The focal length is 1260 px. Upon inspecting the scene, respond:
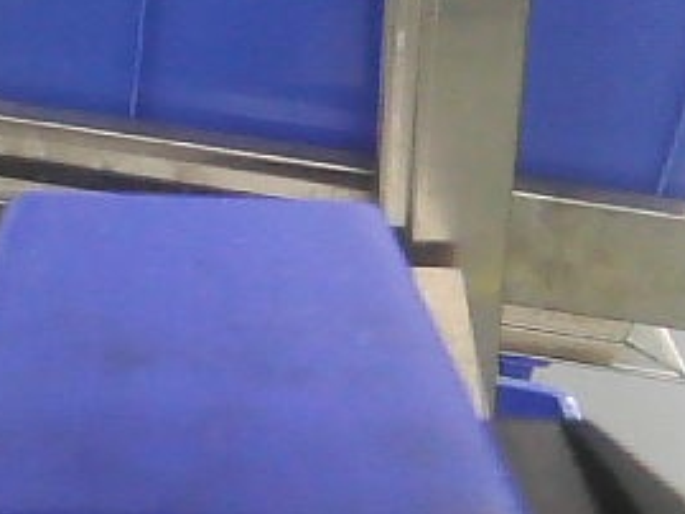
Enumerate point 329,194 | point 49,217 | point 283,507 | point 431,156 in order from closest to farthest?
point 283,507 < point 49,217 < point 431,156 < point 329,194

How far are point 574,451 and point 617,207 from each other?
57.9cm

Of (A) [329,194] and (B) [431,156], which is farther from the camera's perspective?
(A) [329,194]

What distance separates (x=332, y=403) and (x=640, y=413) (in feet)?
5.821

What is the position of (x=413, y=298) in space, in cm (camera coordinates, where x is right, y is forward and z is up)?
(0.6, 10.6, -0.3)

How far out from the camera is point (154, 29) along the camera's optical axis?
2.148ft

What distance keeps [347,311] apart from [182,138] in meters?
0.568

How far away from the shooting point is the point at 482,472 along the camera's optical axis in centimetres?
8.2

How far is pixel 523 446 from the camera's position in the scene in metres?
0.107

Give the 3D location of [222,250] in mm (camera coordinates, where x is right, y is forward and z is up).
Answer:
(-10, 110, 1)

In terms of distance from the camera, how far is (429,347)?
99mm

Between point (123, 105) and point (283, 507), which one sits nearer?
point (283, 507)

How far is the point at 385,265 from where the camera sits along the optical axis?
110 millimetres

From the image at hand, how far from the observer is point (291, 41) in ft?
2.162

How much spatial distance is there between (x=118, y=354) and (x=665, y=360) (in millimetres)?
669

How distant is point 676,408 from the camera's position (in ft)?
5.983

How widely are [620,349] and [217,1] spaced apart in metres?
0.294

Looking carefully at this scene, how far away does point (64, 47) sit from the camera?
658mm

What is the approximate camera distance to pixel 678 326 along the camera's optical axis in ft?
2.309

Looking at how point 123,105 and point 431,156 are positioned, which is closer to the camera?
point 431,156

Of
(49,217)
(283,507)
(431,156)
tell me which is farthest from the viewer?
(431,156)

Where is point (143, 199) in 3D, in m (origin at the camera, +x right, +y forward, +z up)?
(-0.019, 0.122, 0.006)
